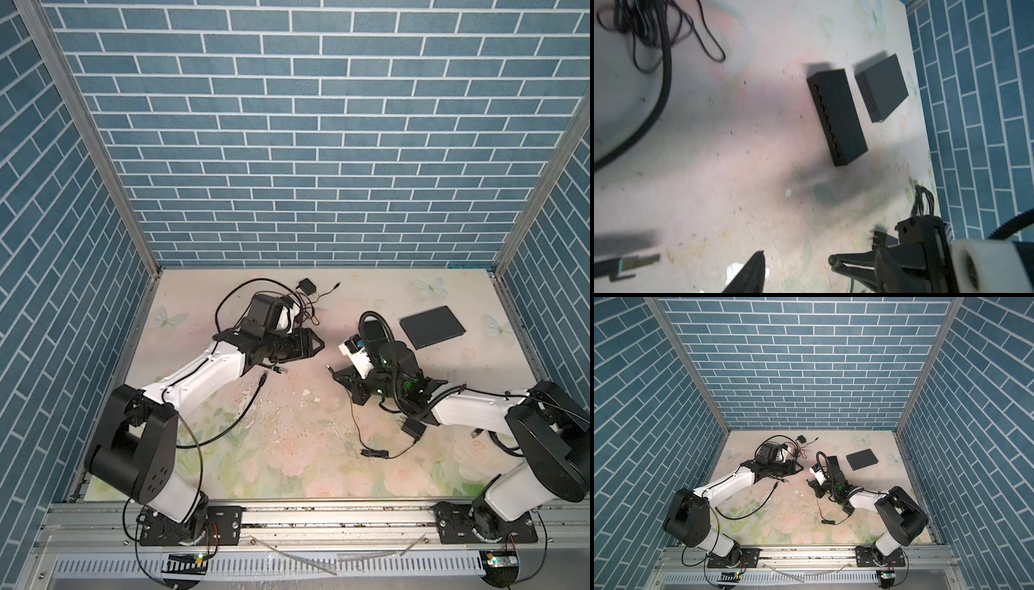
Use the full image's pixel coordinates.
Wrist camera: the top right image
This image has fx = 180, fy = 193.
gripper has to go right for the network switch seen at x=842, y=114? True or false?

true

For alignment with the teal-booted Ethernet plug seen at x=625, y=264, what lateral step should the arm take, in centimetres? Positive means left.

14.3

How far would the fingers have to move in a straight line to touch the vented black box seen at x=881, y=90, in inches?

14.1

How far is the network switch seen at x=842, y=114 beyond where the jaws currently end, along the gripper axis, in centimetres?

22.1

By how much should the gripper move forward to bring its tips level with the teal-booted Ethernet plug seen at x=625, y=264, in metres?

0.024

